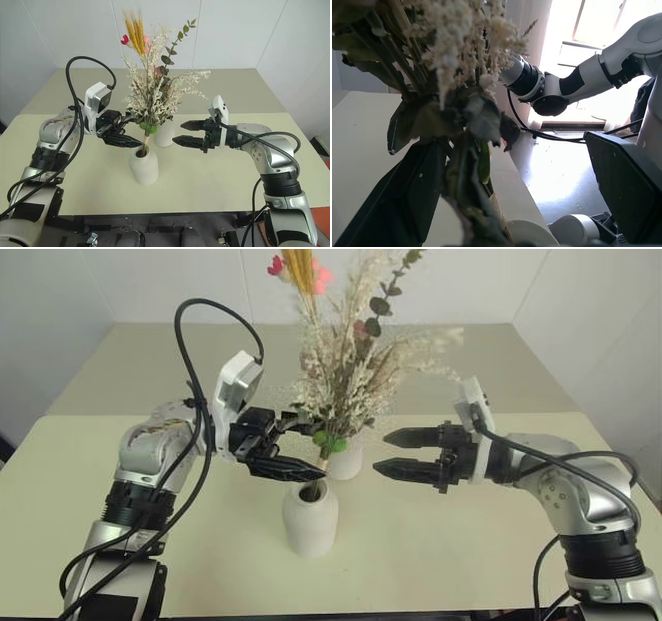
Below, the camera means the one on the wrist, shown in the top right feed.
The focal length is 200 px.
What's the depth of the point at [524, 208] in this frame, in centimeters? Roughly 32.6 cm.
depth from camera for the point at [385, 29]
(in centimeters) Maybe 7.1 cm.
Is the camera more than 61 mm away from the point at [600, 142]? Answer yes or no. yes
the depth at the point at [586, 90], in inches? Around 13.8 in.
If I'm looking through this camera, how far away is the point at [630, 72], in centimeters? Maybe 31.0 cm.
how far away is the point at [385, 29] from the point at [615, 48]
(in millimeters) Roughly 338 mm.
